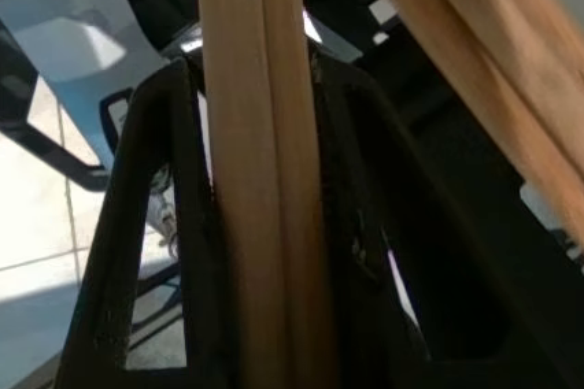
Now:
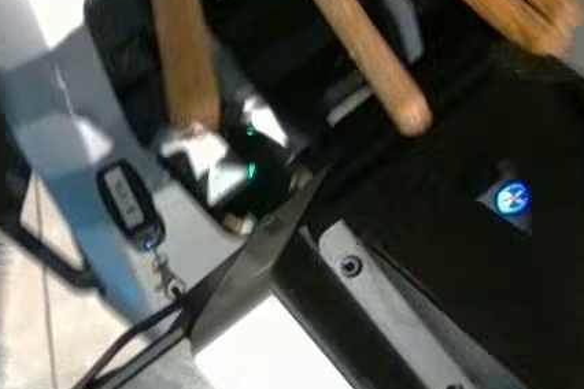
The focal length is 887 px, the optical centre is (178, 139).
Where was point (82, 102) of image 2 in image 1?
[90, 5]
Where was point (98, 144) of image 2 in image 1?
[108, 50]
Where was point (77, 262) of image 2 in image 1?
[91, 160]
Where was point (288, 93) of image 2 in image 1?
out of view
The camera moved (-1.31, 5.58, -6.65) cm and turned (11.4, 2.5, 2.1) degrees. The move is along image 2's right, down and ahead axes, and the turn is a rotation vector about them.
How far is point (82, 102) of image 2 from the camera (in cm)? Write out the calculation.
In image 1: (90, 5)
Lens distortion: small
Corrected for the turn = (90, 5) rotated by (-11.4, -2.5, -2.1) degrees = (50, 186)
Parallax in y = 186 - 102 = 84 px
Pixels from centre = 186 - 139 = 47 px
Depth = (focal length * move down - pixels from centre * move ahead) / parallax = (887 * 5.58 - 47 * (-6.65)) / 84 = (4949.46 - (-312.55)) / 84 = 5262.01 / 84 = 62.6 cm
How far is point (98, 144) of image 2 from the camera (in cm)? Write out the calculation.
In image 1: (108, 50)
Lens distortion: small
Corrected for the turn = (108, 50) rotated by (-11.4, -2.5, -2.1) degrees = (69, 230)
Parallax in y = 230 - 144 = 86 px
Pixels from centre = 230 - 139 = 91 px
Depth = (focal length * move down - pixels from centre * move ahead) / parallax = (887 * 5.58 - 91 * (-6.65)) / 86 = (4949.46 - (-605.15)) / 86 = 5554.61 / 86 = 64.6 cm
